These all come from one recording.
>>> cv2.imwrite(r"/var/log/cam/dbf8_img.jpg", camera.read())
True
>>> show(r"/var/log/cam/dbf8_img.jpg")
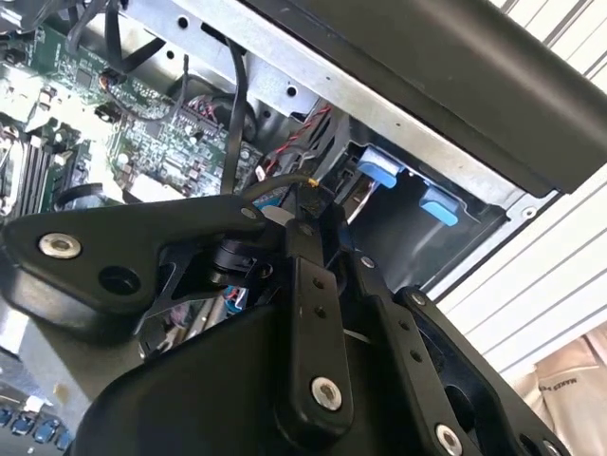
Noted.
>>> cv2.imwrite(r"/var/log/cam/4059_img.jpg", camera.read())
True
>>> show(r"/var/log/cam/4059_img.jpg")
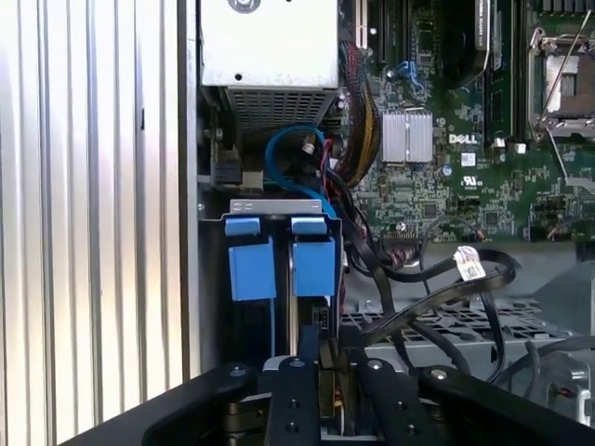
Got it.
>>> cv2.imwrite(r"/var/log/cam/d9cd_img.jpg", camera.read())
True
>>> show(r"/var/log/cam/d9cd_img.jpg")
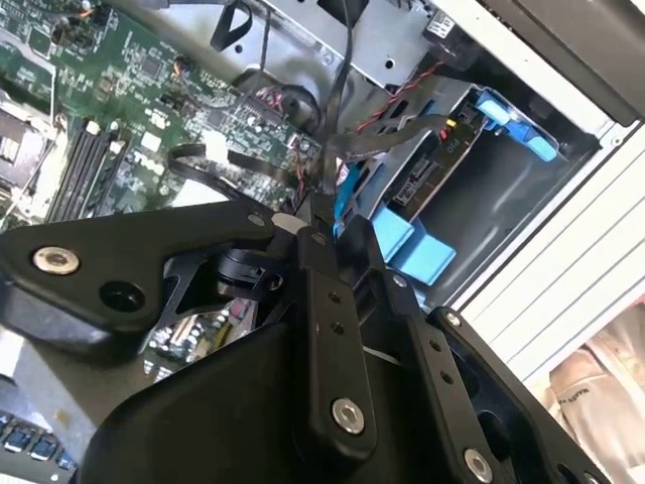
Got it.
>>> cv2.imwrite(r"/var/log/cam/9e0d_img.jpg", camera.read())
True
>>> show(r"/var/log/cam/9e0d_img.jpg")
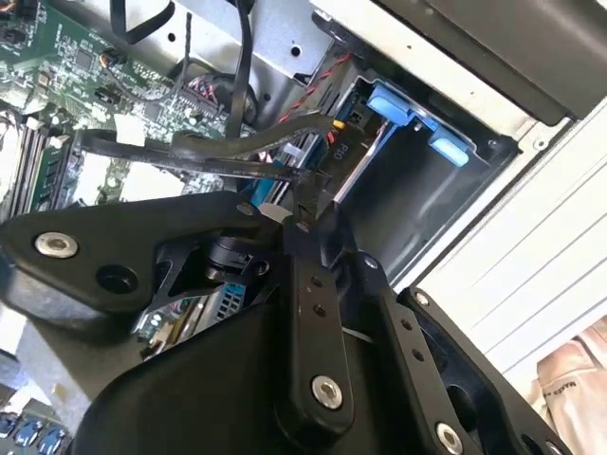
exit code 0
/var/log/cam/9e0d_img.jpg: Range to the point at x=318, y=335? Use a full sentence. The point at x=318, y=335 appears at a camera distance of 7.6 centimetres.
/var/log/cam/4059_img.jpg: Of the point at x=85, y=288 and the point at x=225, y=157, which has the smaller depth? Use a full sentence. Checking the point at x=85, y=288 against the point at x=225, y=157, the one with less depth is the point at x=225, y=157.
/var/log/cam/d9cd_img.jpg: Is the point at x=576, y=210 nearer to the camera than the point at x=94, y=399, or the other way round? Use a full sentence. In the depth comparison of the point at x=94, y=399 and the point at x=576, y=210, the closer one is the point at x=94, y=399.
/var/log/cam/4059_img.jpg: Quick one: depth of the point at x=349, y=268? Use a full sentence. The estimated depth of the point at x=349, y=268 from the camera is 32.8 centimetres.
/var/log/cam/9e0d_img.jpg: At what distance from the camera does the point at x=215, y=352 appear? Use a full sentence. The point at x=215, y=352 has a depth from the camera of 7.1 centimetres.
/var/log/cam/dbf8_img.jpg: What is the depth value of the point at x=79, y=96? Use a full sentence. Along the camera's viewing axis, the point at x=79, y=96 is 28.5 centimetres out.
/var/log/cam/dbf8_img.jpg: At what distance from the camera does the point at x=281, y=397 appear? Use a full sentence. Relative to the camera, the point at x=281, y=397 sits at a depth of 6.4 centimetres.
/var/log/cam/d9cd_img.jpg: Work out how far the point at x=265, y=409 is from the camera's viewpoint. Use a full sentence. The depth of the point at x=265, y=409 is 6.7 centimetres.
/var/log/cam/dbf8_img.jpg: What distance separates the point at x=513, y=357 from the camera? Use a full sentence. From where the picture was taken, the point at x=513, y=357 is about 43.0 centimetres away.
